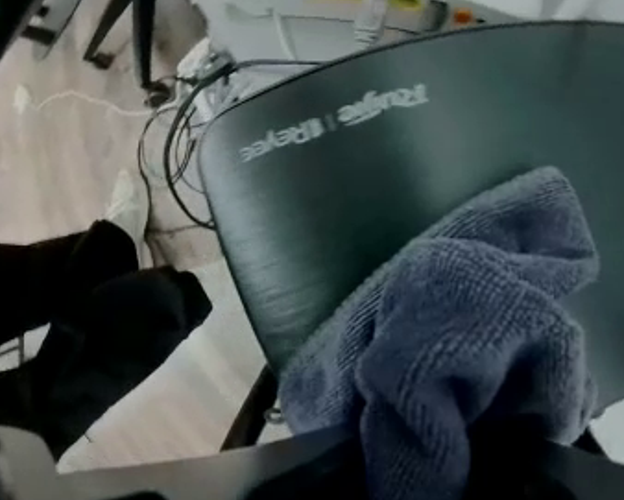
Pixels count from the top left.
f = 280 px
Input: Quick check: how far is the point at column 261, row 47 from the grey-blue cloth at column 458, row 318, in cm?
Output: About 18.1 cm
Input: If you stretched a string from the point at column 460, row 238 straight to the dark router at column 469, row 141, how long would it be, in cm?
Output: About 3.5 cm
Input: What's the distance to the dark router at column 469, row 141 from the camera position, in cm?
Output: About 8.2 cm
